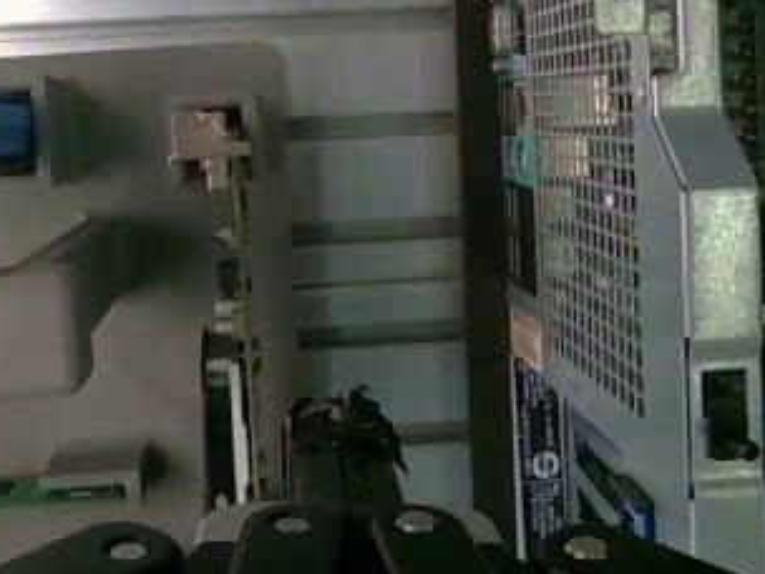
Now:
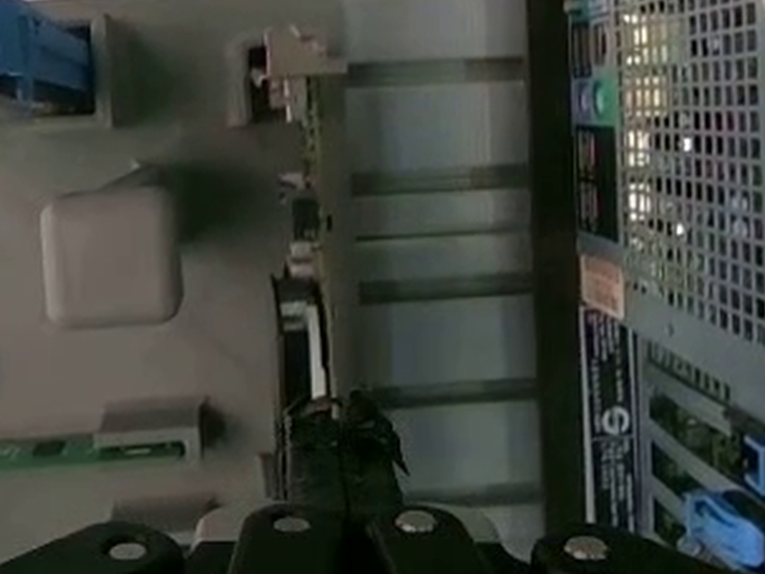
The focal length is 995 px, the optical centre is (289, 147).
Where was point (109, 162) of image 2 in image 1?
[51, 219]
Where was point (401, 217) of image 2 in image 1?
[340, 266]
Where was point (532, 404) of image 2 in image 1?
[465, 447]
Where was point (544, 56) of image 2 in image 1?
[474, 114]
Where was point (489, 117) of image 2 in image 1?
[426, 168]
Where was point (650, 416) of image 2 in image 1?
[576, 462]
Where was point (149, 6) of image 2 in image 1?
[95, 64]
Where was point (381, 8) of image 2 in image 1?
[319, 65]
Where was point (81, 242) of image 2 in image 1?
out of view
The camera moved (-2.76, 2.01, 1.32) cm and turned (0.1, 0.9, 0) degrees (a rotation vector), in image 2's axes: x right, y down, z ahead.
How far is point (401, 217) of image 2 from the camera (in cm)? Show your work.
Match in image 1: (340, 266)
Lens distortion: small
With the camera's turn undone = (340, 266) rotated by (-0.1, -0.9, 0) degrees = (324, 268)
Parallax in x = 324 - 401 = -77 px
Pixels from centre = 324 - 289 = 35 px
Depth = (focal length × move right - pixels from centre × move ahead) / parallax = (995 × (-2.76) - 35 × 1.32) / (-77) = (-2746.2 - 46.2) / (-77) = -2792.4 / (-77) = 36.3 cm
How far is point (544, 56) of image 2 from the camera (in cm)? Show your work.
Match in image 1: (474, 114)
Lens distortion: small
With the camera's turn undone = (474, 114) rotated by (-0.1, -0.9, 0) degrees = (458, 116)
Parallax in x = 458 - 544 = -86 px
Pixels from centre = 458 - 289 = 169 px
Depth = (focal length × move right - pixels from centre × move ahead) / parallax = (995 × (-2.76) - 169 × 1.32) / (-86) = (-2746.2 - 223.08) / (-86) = -2969.28 / (-86) = 34.5 cm
